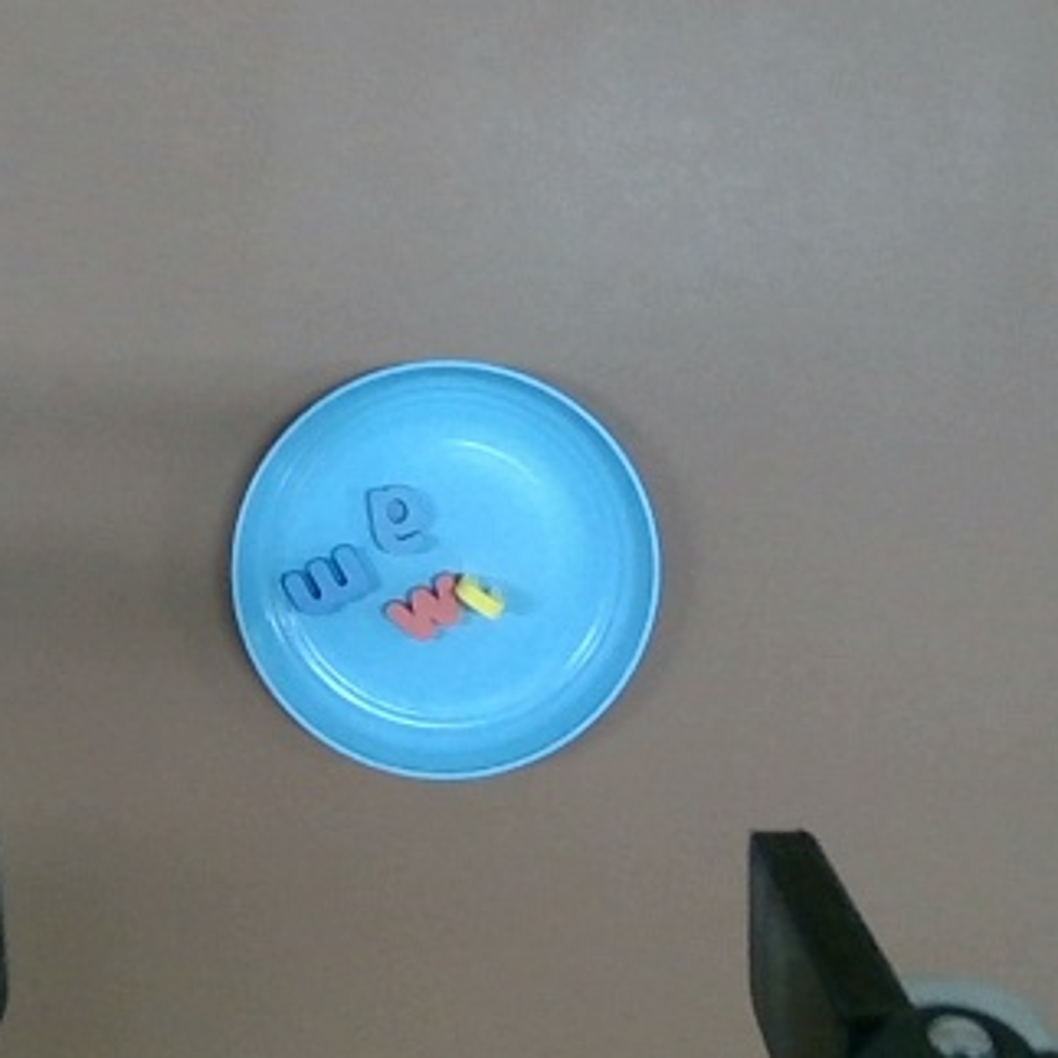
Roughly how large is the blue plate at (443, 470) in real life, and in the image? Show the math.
Physical span ≈ 19.7 cm
Edge pixels: (234, 569), (660, 569)
Apparent span = 660 - 234 = 426 px
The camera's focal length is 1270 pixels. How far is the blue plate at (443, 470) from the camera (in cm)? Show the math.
Depth = focal length * physical span / apparent span = 1270 * 19.7 / 426 = 58.7 cm
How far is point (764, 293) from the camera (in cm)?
59.6
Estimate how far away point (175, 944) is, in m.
0.63
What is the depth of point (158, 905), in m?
0.62
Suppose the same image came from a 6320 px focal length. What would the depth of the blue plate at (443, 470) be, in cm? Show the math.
Depth = focal length * physical span / apparent span = 6320 * 19.7 / 426 = 292.3 cm
